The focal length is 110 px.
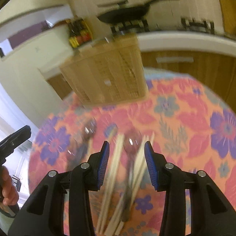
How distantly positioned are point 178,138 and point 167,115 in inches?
2.24

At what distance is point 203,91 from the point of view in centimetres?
22.0

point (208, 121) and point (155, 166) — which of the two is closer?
point (155, 166)

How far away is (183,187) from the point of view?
51 mm

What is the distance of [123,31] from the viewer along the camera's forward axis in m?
0.483

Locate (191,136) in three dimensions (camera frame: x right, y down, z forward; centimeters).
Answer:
(13.6, 3.4, 17.2)

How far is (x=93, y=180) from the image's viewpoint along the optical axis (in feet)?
0.222

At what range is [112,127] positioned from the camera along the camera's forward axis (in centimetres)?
24.4

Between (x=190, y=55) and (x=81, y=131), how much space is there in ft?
1.453

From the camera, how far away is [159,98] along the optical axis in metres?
0.253

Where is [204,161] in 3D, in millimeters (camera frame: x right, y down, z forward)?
(143, 75, 136)

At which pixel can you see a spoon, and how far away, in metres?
(131,143), 0.207 metres

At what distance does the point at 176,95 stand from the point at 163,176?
229 mm

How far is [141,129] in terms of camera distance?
0.714ft

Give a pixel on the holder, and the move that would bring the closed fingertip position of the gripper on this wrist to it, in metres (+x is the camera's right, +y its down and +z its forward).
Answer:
(106,76), offset (-0.037, -0.123, 0.093)

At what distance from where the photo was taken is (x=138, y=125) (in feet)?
0.742

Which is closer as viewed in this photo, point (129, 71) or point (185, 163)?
point (185, 163)

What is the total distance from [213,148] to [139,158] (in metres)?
0.140

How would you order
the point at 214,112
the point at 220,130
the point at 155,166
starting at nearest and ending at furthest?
the point at 155,166
the point at 220,130
the point at 214,112
